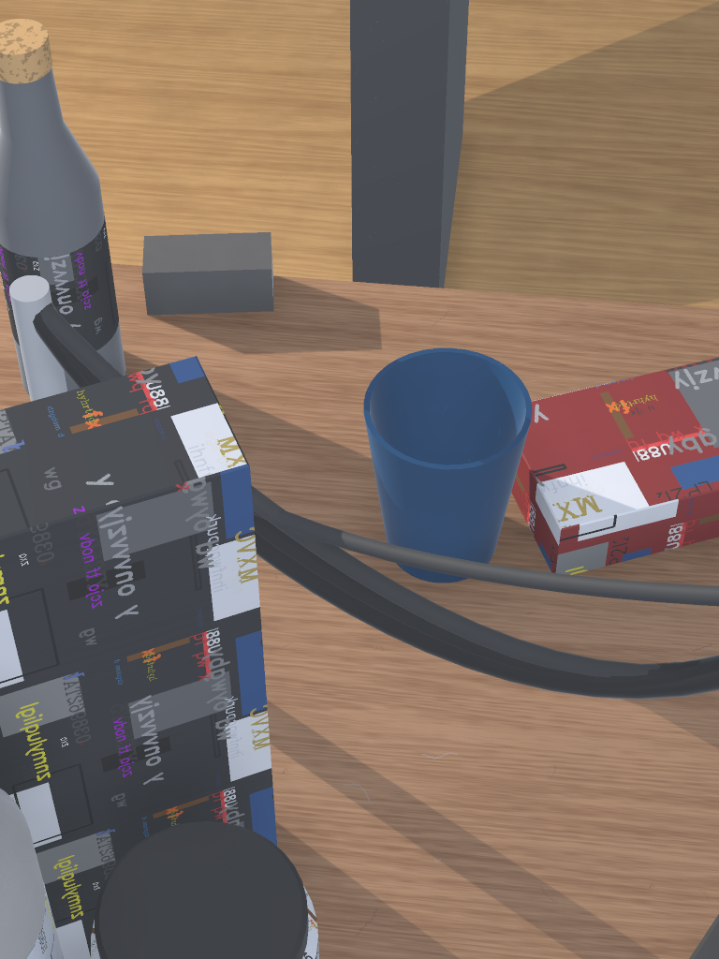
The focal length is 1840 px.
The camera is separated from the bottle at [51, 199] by 36.9in.
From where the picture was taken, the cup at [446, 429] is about 37.9in away.
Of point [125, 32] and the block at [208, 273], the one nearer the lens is the block at [208, 273].
